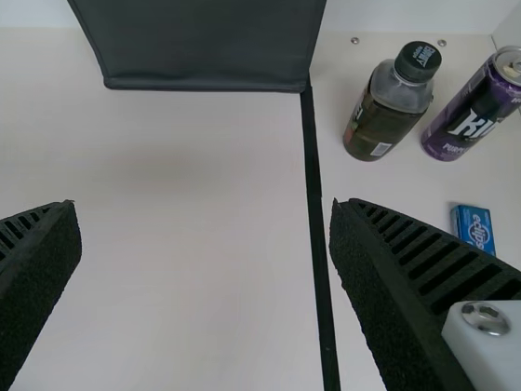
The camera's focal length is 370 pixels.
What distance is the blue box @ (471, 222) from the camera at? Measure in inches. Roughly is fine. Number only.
17

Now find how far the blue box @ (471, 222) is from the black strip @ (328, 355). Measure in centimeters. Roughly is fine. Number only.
23

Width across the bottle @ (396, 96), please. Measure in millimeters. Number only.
66

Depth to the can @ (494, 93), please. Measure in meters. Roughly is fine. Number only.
0.37

